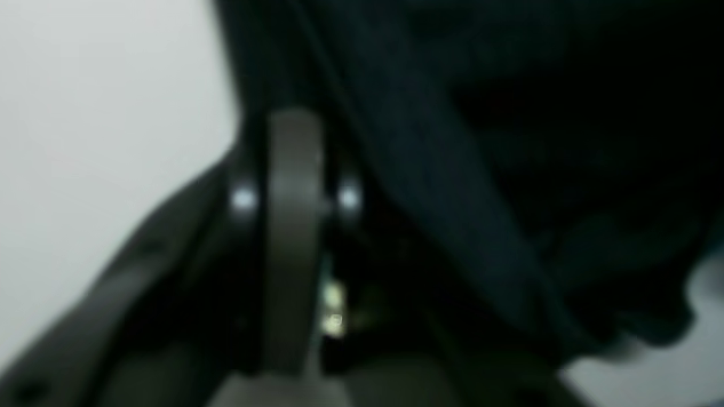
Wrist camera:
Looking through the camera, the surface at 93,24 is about 13.1 cm away.
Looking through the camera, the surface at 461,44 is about 14.7 cm away.
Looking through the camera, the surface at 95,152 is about 13.7 cm away.
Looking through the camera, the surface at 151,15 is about 13.4 cm away.
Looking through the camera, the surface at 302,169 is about 9.6 cm away.
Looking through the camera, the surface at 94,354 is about 6.5 cm away.
